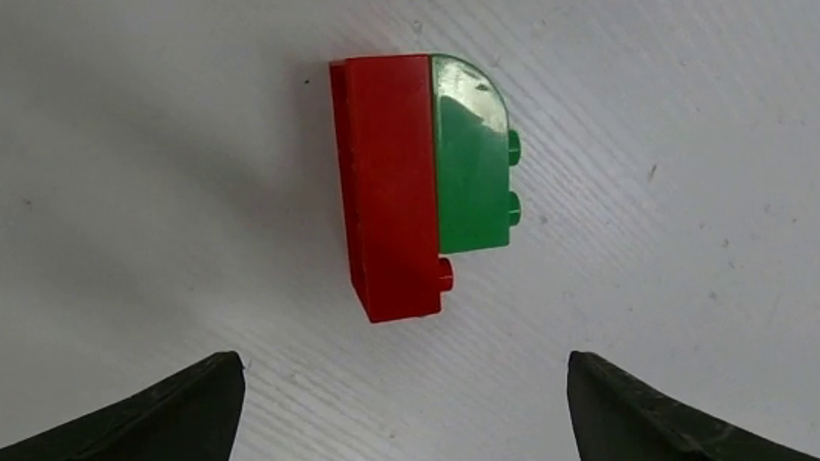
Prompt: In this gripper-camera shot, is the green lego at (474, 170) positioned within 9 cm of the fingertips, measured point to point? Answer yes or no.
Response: yes

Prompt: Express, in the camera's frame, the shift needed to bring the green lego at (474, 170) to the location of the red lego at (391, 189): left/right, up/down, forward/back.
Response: 2.0 cm to the left, then 0.5 cm down, then 0.4 cm back

